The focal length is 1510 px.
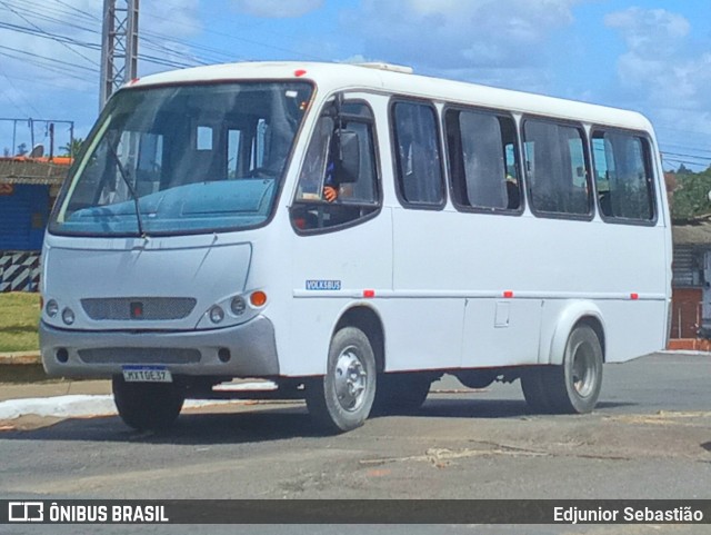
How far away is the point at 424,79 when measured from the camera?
44.0 feet

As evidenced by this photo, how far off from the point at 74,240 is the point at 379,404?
15.8 feet

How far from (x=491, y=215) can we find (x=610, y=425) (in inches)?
97.4

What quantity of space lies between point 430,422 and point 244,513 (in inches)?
179

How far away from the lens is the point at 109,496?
28.7 feet

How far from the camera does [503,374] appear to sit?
1505 centimetres

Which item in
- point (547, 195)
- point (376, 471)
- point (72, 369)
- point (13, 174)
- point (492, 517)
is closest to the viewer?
point (492, 517)

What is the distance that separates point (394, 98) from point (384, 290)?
1.67 m

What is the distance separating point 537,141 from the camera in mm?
14938

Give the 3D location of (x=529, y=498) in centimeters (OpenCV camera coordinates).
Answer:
(100, 134, 871)

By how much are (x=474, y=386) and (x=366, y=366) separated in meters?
3.09

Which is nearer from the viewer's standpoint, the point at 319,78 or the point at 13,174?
the point at 319,78

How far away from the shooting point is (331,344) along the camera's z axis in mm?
11844

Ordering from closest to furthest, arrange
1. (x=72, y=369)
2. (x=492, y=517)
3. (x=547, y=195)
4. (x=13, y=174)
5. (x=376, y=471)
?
(x=492, y=517)
(x=376, y=471)
(x=72, y=369)
(x=547, y=195)
(x=13, y=174)

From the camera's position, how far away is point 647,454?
35.2 feet

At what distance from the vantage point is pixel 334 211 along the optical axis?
11.9 m

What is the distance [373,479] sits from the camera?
9.38m

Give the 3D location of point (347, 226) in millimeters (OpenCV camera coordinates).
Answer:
(-66, -327, 11977)

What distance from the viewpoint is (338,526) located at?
8.00 m

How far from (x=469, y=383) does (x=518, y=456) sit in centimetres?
457

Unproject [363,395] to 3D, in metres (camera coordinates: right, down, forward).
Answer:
(0.07, 1.04, 12.29)
